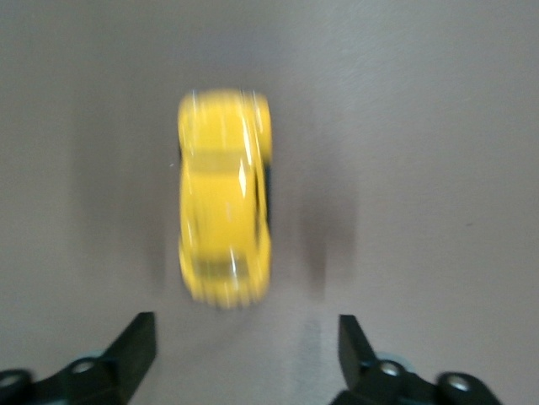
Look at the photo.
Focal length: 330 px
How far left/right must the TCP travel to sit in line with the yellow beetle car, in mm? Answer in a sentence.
Relative to the jaws, the side-to-side position of the yellow beetle car is 8mm to the left.
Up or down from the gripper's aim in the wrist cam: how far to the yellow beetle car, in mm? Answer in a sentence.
The vertical component of the yellow beetle car's offset from the gripper axis, in the wrist image, is 66mm up.
